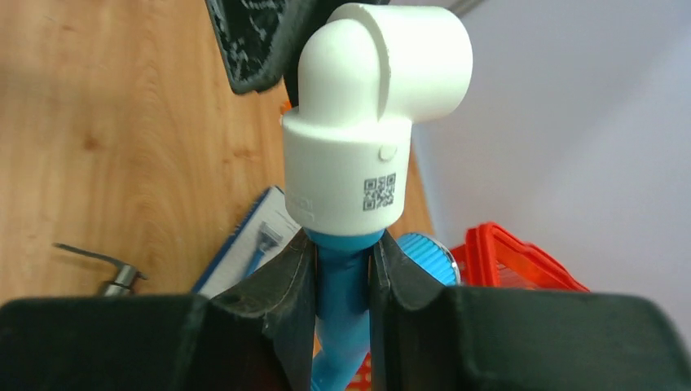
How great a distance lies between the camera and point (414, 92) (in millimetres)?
89

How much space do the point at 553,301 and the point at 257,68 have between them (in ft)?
0.25

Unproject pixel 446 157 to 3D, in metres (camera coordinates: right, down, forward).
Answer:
(0.225, -0.077, 0.754)

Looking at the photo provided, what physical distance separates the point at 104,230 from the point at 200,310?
354 mm

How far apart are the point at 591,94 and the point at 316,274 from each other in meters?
0.65

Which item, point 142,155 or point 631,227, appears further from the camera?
point 631,227

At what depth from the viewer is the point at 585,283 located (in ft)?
1.82

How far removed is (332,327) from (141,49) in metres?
0.43

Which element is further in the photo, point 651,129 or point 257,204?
point 651,129

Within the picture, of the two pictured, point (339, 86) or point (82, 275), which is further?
point (82, 275)

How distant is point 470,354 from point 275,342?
39 mm

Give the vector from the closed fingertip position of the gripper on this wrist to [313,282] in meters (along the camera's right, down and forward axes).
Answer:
(-0.004, 0.012, -0.030)

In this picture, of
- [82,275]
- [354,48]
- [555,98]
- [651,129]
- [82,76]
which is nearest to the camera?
[354,48]

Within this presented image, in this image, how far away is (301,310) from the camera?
0.09m

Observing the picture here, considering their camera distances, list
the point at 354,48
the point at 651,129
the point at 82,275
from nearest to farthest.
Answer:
the point at 354,48 < the point at 82,275 < the point at 651,129

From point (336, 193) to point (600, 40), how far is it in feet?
2.28

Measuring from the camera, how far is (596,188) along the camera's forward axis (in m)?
0.56

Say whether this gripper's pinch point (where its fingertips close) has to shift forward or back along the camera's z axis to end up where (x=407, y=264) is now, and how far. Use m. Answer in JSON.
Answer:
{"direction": "back", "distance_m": 0.050}

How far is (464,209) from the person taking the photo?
71.0 centimetres

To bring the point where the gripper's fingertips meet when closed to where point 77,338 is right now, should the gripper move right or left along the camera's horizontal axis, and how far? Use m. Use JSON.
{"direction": "left", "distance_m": 0.019}

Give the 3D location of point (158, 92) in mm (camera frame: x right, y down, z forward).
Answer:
(-215, -119, 408)

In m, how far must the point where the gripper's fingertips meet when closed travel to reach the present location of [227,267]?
0.25

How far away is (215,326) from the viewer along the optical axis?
4.1 cm

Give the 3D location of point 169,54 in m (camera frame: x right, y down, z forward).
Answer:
(-0.216, -0.173, 0.434)

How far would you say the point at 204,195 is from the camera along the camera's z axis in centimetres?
40.4

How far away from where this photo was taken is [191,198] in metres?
0.39

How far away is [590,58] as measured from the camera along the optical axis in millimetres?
583
